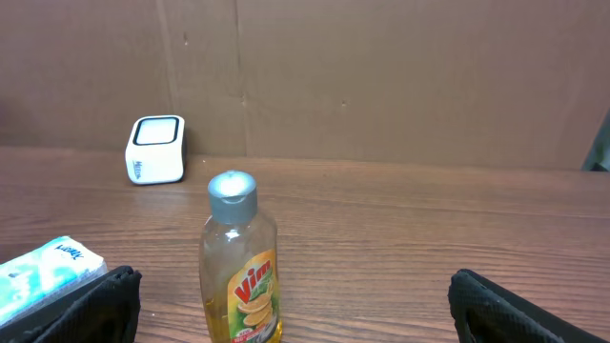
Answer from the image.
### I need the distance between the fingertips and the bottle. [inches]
roughly 4.7 inches

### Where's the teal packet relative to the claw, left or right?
Left, judging by the image.

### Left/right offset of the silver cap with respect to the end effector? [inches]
Roughly 1.8 inches left for the silver cap.

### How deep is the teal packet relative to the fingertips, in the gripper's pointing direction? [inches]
About 3.3 inches.

